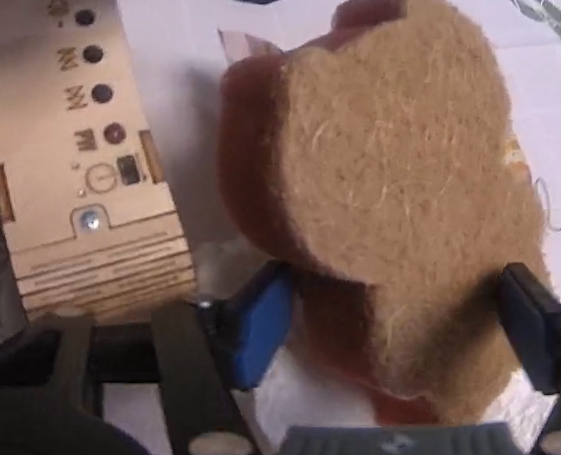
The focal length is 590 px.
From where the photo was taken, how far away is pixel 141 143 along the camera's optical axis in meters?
0.13

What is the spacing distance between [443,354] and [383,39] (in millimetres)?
79

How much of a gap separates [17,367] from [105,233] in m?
0.05

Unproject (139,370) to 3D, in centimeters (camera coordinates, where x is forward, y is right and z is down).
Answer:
(9.5, -2.4, 2.4)

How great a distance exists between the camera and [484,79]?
13.5cm

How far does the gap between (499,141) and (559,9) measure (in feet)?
0.72

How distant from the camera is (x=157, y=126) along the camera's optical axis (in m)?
0.21

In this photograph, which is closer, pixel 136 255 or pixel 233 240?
pixel 136 255

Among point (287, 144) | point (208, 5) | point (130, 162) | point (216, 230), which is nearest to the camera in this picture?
point (287, 144)

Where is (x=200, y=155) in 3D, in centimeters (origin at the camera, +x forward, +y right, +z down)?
(21.7, -2.9, -2.6)

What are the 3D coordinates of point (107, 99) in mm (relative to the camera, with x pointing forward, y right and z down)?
(134, -41, -28)

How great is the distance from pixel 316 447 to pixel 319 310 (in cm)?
8.0

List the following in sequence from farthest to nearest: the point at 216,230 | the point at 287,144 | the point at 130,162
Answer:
the point at 216,230 → the point at 130,162 → the point at 287,144

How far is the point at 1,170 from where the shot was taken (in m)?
0.12

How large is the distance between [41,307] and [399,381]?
0.268 ft

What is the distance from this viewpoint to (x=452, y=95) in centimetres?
12.9

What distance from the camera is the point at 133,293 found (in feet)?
0.42

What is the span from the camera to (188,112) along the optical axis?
0.22m

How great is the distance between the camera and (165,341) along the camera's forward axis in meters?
0.09

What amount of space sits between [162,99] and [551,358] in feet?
0.56

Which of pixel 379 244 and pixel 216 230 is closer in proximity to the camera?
pixel 379 244

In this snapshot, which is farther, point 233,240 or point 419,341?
point 233,240

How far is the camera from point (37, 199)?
124mm
